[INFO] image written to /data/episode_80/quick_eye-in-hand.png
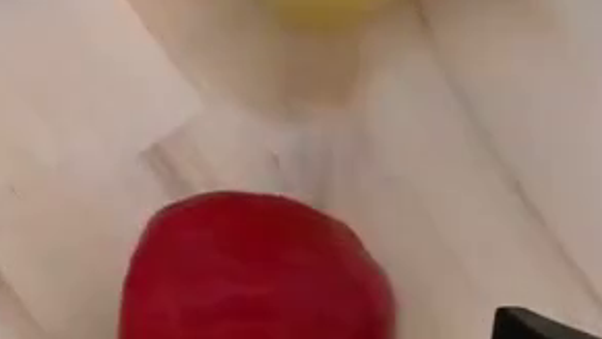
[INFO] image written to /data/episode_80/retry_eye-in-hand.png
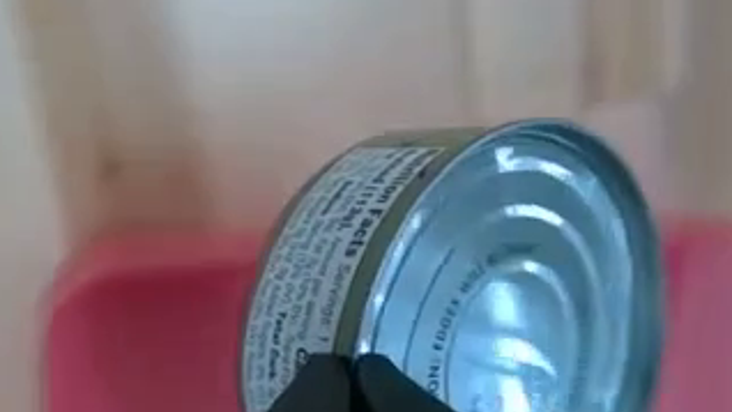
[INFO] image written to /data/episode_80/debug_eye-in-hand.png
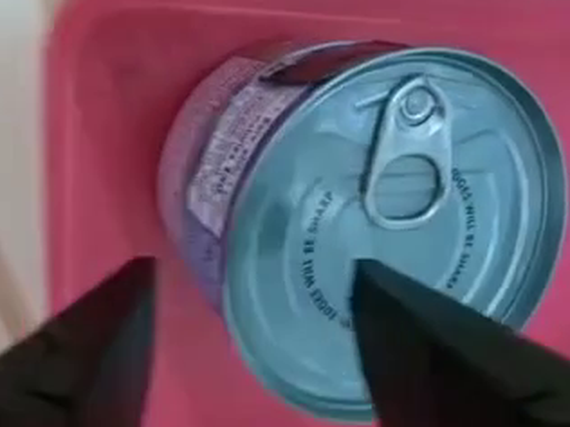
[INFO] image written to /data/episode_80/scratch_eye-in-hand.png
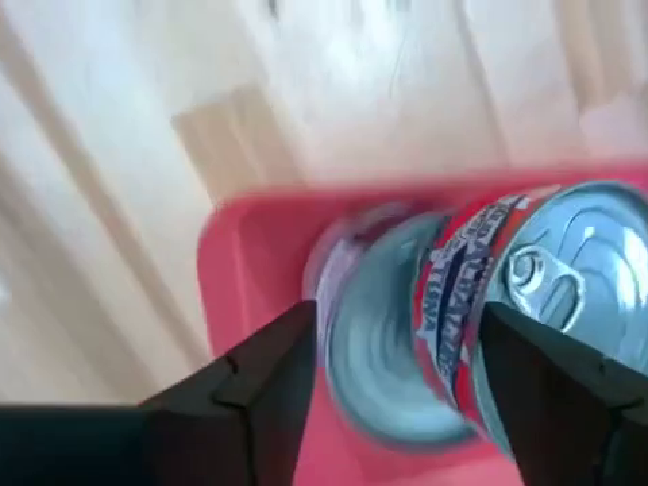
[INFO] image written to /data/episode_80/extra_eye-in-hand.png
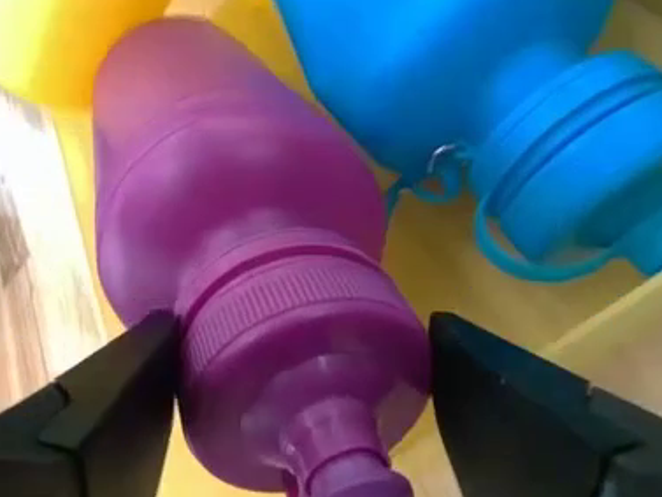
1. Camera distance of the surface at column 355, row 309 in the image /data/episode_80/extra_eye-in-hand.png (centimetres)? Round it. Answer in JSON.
{"estimate_cm": 9}
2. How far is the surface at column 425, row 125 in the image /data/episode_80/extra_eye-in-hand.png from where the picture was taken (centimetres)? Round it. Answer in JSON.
{"estimate_cm": 15}
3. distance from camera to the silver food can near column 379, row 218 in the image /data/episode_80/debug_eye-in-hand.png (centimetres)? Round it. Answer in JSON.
{"estimate_cm": 12}
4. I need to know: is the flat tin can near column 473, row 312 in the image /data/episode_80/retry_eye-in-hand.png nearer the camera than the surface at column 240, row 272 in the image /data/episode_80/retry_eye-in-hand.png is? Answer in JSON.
{"estimate": true}
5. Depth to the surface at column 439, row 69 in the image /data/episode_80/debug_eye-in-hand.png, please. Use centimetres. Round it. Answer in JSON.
{"estimate_cm": 12}
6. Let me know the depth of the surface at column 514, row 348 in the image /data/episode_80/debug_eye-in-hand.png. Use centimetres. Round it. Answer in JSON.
{"estimate_cm": 8}
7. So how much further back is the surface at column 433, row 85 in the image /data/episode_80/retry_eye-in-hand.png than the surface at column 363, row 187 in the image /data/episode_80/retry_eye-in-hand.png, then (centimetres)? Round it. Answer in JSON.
{"estimate_cm": 11}
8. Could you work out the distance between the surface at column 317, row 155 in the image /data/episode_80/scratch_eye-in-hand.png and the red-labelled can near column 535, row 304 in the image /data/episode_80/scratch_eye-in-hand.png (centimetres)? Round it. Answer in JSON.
{"estimate_cm": 11}
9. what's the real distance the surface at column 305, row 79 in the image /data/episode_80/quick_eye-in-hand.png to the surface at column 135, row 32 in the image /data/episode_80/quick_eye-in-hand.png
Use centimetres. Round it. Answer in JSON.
{"estimate_cm": 5}
